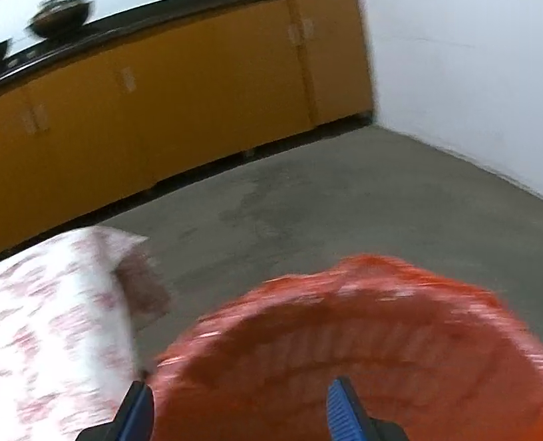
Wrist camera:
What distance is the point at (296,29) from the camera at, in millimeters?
1704 millimetres.

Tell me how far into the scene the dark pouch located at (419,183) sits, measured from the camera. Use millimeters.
I don't see any dark pouch in this image.

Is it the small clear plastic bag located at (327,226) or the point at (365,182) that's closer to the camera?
I can't see the small clear plastic bag here.

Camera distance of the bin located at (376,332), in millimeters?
314 millimetres.

